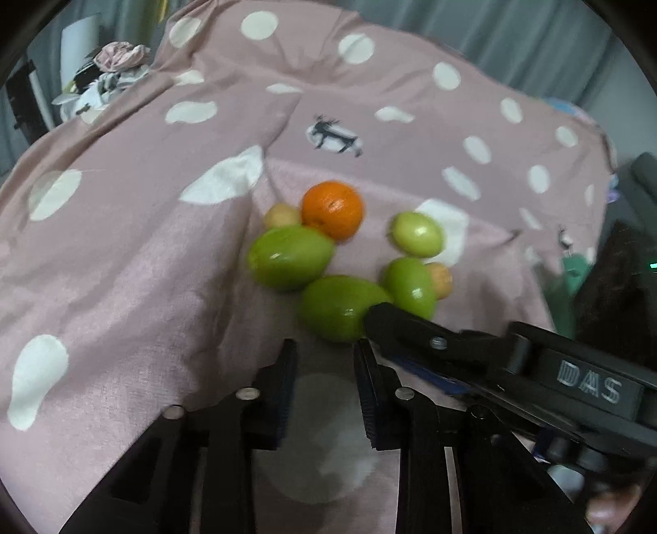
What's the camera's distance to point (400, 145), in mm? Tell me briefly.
Somewhere near 313 millimetres.

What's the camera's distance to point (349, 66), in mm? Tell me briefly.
Somewhere near 343 millimetres.

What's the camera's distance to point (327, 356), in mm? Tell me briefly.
Somewhere near 136 millimetres.

